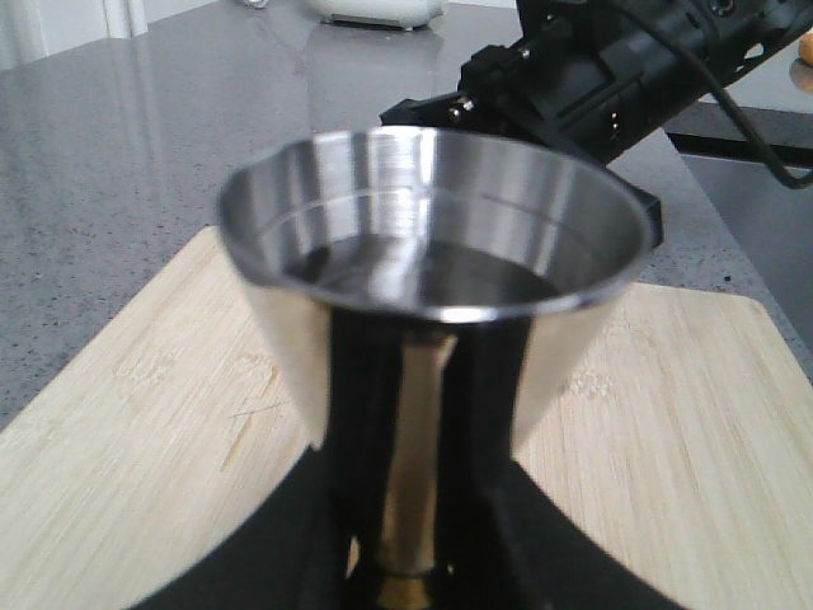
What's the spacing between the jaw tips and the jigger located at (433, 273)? 45 mm
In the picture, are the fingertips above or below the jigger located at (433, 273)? below
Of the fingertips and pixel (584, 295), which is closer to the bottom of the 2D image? the fingertips
